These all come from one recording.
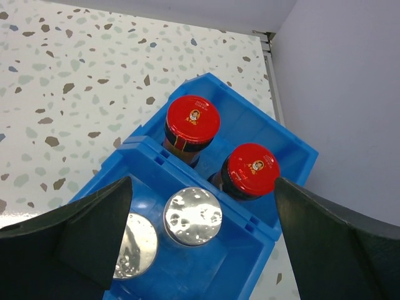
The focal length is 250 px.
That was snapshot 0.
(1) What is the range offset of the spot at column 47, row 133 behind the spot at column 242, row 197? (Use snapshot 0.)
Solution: 8.4 centimetres.
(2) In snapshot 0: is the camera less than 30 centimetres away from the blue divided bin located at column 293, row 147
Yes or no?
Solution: No.
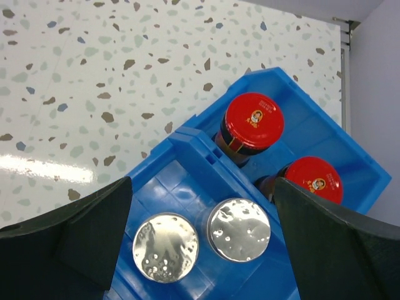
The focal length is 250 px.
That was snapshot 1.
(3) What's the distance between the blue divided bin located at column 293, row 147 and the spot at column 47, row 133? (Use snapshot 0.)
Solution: 38.2 centimetres.
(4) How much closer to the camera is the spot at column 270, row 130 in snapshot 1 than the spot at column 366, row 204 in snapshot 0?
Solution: 9.1 centimetres.
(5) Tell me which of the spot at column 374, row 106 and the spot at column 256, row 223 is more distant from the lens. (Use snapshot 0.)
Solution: The spot at column 374, row 106.
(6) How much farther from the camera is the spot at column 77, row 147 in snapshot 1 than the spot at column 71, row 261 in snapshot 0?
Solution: 28.5 centimetres.
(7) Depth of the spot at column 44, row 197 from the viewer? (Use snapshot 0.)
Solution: 34.9 centimetres.
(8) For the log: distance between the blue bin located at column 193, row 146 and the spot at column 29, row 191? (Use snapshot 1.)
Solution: 25.2 centimetres.
